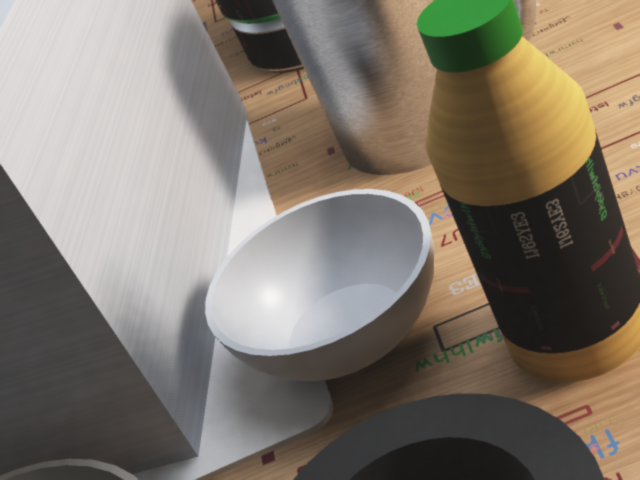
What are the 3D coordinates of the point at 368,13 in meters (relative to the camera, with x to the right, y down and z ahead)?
(0.021, -0.098, 0.505)

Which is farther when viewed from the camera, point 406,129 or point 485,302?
point 406,129

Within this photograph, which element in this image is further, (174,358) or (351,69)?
(351,69)

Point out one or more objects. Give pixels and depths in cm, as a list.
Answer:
- bottle (529, 193): 36.2 cm

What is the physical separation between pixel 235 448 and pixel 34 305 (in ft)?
0.320

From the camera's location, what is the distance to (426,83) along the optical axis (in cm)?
52.9

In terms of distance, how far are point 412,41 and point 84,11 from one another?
144 mm

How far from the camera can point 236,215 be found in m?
0.579

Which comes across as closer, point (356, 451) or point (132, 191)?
point (356, 451)

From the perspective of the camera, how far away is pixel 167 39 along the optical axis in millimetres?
564

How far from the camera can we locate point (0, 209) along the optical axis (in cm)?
38.3

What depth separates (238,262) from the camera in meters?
0.485

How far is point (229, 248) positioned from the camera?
55.9 centimetres

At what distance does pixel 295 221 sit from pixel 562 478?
7.25 inches

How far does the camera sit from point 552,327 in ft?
1.300

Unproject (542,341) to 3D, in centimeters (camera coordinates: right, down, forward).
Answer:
(7.7, 3.5, 40.2)

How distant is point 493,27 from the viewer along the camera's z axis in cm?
34.3

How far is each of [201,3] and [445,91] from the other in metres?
0.490
